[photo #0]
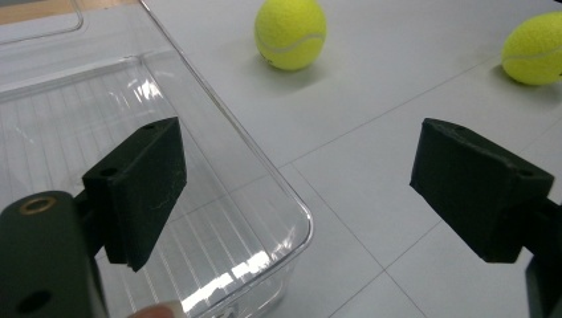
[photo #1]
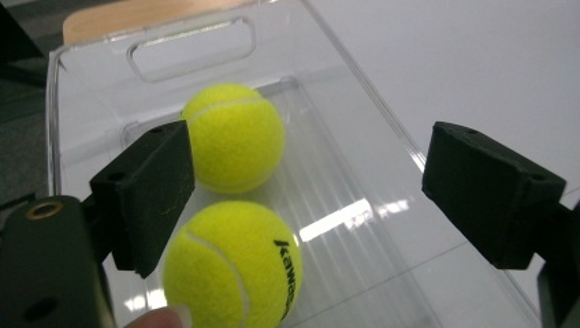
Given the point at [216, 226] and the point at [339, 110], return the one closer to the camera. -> The point at [216, 226] is closer to the camera.
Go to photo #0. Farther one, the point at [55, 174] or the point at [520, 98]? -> The point at [520, 98] is farther.
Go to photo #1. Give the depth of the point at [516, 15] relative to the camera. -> 30.7 centimetres or so.
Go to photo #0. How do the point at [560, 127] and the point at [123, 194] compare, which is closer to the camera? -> The closer one is the point at [123, 194].
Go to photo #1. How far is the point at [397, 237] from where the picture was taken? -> The depth is 19.3 centimetres.
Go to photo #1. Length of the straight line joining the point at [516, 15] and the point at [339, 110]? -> Somewhere around 23.2 centimetres.
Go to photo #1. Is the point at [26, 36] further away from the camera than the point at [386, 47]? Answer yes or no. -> Yes
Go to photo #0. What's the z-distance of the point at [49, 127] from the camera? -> Around 21.1 centimetres.
